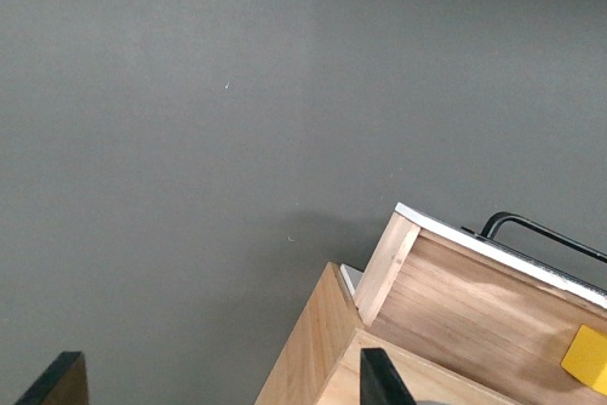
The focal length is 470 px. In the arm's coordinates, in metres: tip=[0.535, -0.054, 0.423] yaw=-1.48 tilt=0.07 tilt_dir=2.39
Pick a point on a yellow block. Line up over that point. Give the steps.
Yellow block: pixel (602, 361)
Going straight down, the gripper lands at: (265, 204)
Error right in the image: about 0.315 m
Error up in the image: about -0.128 m
Image right, in the arm's axes = (cos(yaw), sin(yaw)) = (cos(-1.48), sin(-1.48)) = (0.091, -0.996)
Image up, in the arm's axes = (-sin(yaw), cos(yaw)) = (0.996, 0.091)
Move = error right * image right + error up * image up = 0.315 * (0.091, -0.996) + (-0.128) * (0.996, 0.091) = (-0.099, -0.325) m
New position = tip + move = (0.535, -0.054) + (-0.099, -0.325) = (0.436, -0.379) m
Distance to move = sqrt((-0.099)^2 + (-0.325)^2) = 0.340 m
Lined up before the move (within 0.02 m)? 0.340 >= 0.02, so no
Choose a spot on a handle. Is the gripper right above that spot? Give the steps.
Handle: pixel (499, 218)
Going straight down, the gripper lands at: (265, 204)
Error right in the image: about 0.220 m
Error up in the image: about 0.005 m (measured parallel to the ground, though from here the point appears below the landing spot)
Image right, in the arm's axes = (cos(yaw), sin(yaw)) = (cos(-1.48), sin(-1.48)) = (0.091, -0.996)
Image up, in the arm's axes = (-sin(yaw), cos(yaw)) = (0.996, 0.091)
Move = error right * image right + error up * image up = 0.220 * (0.091, -0.996) + 0.005 * (0.996, 0.091) = (0.025, -0.219) m
New position = tip + move = (0.535, -0.054) + (0.025, -0.219) = (0.560, -0.273) m
Distance to move = sqrt(0.025^2 + (-0.219)^2) = 0.220 m
Lined up (within 0.02 m)? 0.220 >= 0.02, so no
